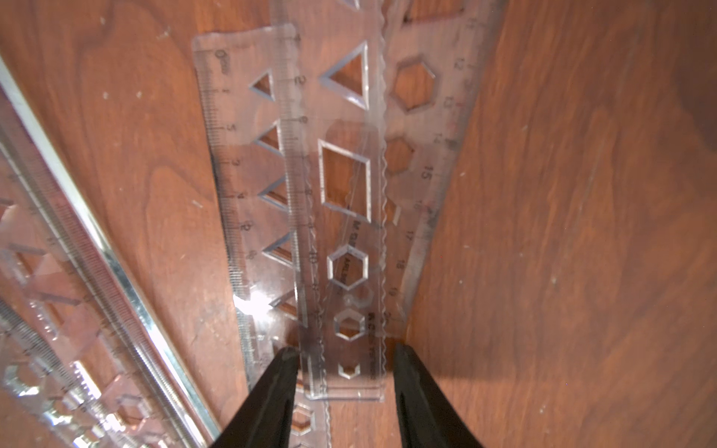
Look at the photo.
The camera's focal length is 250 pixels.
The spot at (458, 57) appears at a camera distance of 7.3 centimetres.
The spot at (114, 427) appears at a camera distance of 10.6 centimetres.
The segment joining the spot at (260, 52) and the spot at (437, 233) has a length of 7.4 centimetres.
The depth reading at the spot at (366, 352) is 9.3 centimetres.
